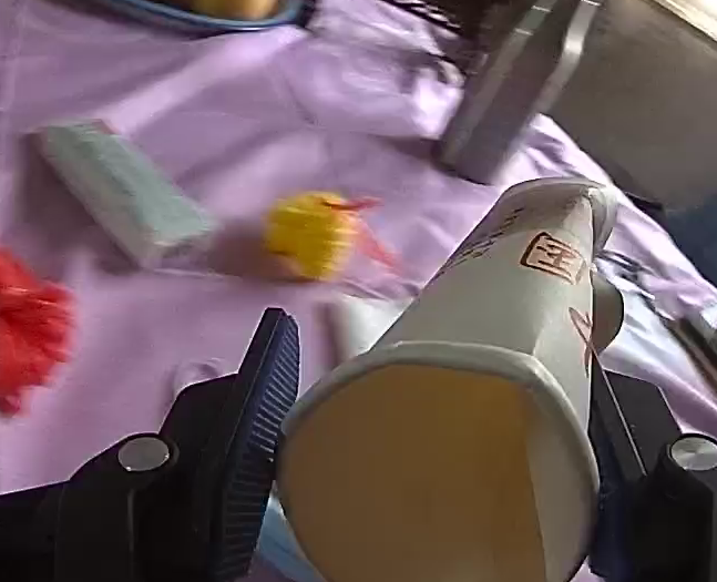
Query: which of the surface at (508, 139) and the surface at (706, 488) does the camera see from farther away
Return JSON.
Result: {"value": "surface at (508, 139)"}
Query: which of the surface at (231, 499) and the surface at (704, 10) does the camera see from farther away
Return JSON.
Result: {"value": "surface at (704, 10)"}
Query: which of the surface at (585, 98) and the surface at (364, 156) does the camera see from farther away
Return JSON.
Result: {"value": "surface at (585, 98)"}
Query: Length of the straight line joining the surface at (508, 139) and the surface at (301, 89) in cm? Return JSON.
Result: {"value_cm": 18.2}
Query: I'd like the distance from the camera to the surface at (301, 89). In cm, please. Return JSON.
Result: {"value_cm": 56.5}
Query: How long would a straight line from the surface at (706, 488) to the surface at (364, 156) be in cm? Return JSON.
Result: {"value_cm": 46.6}
